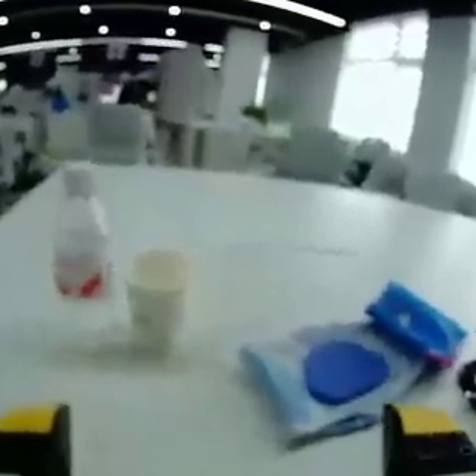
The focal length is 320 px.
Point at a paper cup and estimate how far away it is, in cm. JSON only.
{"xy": [157, 297], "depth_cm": 27.4}
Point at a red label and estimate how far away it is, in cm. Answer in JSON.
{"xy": [85, 289], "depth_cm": 26.0}
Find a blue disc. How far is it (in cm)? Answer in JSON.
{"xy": [330, 375], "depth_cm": 29.5}
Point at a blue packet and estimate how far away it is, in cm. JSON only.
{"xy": [413, 323], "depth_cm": 34.5}
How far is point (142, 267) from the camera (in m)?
0.297
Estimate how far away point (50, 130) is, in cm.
306.9
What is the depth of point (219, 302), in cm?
40.1
